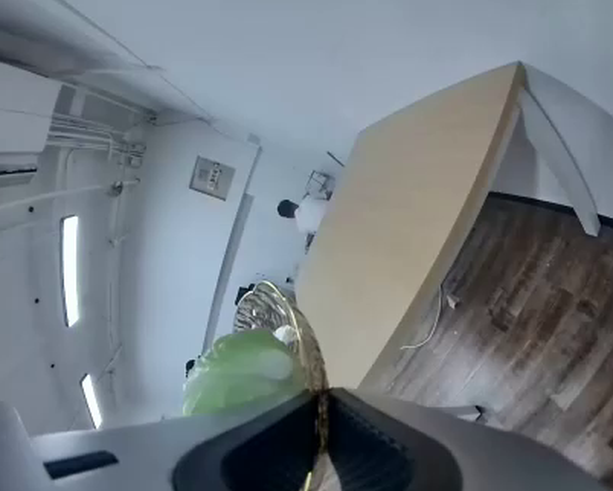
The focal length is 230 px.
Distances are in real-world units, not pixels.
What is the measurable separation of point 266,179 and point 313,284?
8.480 feet

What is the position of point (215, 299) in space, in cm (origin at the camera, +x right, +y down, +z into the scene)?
(-156.5, 89.3, 373.7)

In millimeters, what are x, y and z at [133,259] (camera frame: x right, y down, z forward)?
(-2849, 151, 3336)

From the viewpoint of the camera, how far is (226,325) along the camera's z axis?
12.844 feet

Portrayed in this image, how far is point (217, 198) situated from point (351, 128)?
8.320 ft

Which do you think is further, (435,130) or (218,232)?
(218,232)

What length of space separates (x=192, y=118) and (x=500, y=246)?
12.145 ft

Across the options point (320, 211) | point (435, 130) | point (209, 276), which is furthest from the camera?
point (209, 276)

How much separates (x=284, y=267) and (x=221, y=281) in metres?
1.061

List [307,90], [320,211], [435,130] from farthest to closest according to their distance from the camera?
1. [320,211]
2. [307,90]
3. [435,130]

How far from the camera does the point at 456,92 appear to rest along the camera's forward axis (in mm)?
480

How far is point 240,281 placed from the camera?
12.139 ft

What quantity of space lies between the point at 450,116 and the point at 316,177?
289.5 cm

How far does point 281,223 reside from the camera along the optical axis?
3.537 meters

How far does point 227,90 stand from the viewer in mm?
1415

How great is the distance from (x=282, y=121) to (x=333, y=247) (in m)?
1.290

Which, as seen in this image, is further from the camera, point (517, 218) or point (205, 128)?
point (205, 128)

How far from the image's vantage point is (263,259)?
3664 millimetres

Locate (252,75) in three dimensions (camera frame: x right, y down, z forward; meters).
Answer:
(-0.273, -0.853, 1.038)

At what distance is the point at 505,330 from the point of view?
75.1 centimetres

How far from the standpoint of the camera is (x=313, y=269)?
1164mm

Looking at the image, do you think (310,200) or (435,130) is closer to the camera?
(435,130)

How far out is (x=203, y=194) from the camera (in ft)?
10.681
